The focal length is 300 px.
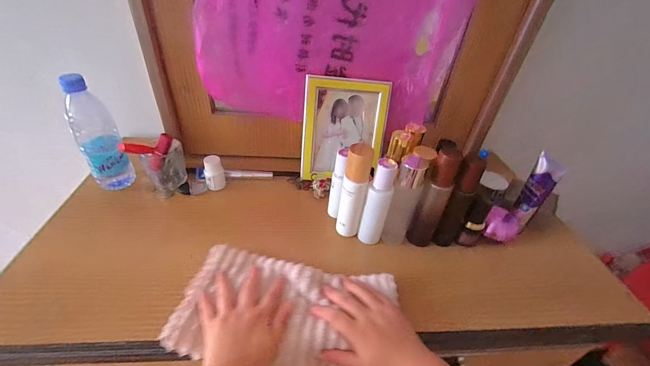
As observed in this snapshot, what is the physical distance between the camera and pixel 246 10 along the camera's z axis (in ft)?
1.583

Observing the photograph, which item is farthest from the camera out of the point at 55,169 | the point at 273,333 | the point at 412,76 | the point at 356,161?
the point at 55,169

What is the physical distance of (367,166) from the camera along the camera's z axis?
1.509 feet

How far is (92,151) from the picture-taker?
52.6 cm

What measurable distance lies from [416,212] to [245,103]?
36.8 cm

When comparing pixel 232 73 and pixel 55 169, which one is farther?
pixel 55 169

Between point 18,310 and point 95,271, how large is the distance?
3.70 inches

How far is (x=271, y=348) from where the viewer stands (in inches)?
14.09

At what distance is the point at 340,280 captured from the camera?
450 mm

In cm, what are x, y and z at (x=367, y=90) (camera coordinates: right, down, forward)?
(8.6, -18.7, 59.7)

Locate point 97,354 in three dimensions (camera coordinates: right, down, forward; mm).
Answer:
(-288, 216, 375)

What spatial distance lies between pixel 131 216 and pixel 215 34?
361 mm

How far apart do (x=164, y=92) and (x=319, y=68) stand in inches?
11.74

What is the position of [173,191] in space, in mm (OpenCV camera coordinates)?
(-302, 17, 592)

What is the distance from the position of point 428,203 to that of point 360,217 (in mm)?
117

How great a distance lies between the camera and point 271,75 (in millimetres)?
556

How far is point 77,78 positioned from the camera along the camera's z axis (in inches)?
18.50

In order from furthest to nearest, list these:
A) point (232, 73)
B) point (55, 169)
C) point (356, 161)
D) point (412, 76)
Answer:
point (55, 169) > point (412, 76) > point (232, 73) > point (356, 161)

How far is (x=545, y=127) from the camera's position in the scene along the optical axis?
2.330 feet

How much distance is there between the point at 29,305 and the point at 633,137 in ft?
3.310

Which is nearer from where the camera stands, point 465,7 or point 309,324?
point 309,324

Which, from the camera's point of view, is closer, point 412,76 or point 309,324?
point 309,324

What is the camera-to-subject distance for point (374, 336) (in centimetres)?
37.7
